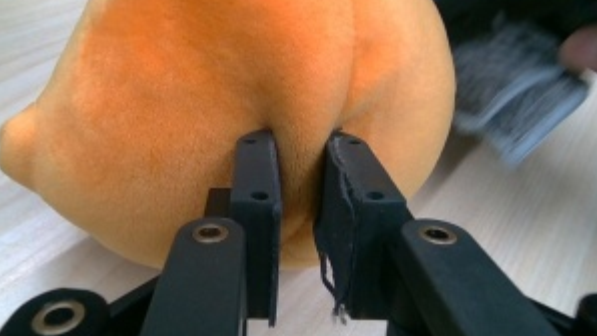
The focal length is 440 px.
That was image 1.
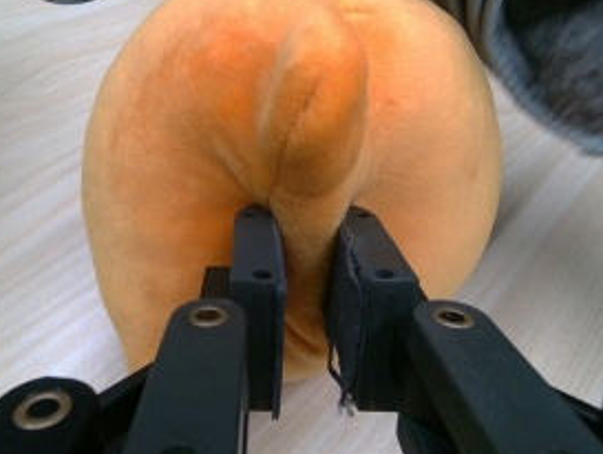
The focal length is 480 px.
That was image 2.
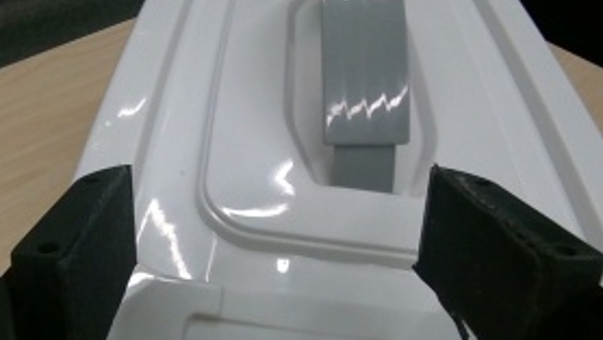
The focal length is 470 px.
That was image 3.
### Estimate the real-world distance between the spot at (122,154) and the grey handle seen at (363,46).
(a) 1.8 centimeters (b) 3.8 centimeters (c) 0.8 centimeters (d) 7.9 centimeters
d

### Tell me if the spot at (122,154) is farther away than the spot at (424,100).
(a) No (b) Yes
a

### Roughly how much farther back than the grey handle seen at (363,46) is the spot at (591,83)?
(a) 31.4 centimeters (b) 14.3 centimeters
a

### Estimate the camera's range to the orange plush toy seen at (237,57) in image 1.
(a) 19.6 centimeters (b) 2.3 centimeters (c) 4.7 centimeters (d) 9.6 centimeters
d

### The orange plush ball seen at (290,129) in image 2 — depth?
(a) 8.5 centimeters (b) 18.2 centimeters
a

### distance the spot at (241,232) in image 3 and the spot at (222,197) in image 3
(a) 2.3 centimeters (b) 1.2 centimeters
b

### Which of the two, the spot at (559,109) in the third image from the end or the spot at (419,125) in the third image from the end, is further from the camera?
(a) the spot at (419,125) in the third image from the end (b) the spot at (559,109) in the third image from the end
b

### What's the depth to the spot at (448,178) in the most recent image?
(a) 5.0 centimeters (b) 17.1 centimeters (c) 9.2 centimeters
c

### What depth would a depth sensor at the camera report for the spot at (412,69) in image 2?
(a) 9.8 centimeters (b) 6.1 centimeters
a

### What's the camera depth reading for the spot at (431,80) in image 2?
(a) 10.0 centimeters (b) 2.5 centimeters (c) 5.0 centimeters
a

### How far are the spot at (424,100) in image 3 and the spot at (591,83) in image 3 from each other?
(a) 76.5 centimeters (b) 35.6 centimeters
b

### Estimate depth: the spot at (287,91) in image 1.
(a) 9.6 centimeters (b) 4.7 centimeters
a

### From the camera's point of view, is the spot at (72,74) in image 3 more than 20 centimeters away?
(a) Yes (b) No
a

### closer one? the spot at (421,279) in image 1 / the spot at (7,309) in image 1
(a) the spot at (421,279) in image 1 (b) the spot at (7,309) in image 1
a

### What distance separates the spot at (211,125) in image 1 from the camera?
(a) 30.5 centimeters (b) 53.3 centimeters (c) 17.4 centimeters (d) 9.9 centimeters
d

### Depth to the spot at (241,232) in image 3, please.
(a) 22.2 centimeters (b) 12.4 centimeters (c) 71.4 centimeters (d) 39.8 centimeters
b

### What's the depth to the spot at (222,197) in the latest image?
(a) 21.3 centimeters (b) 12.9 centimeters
b

